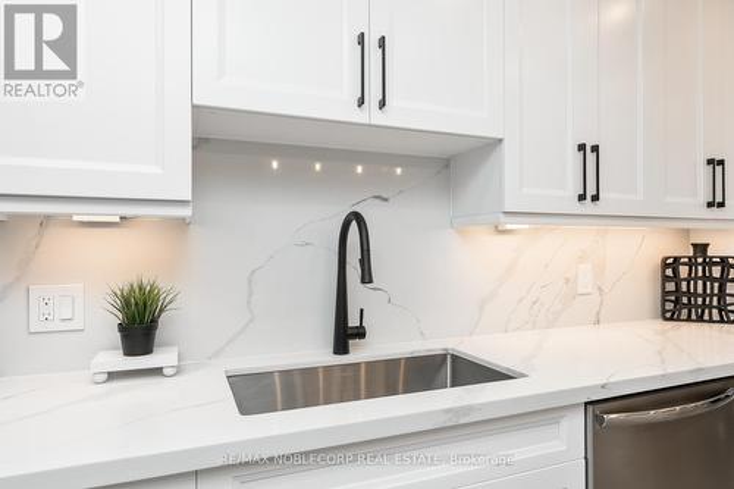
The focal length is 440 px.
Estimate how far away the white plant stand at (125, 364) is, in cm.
109.8
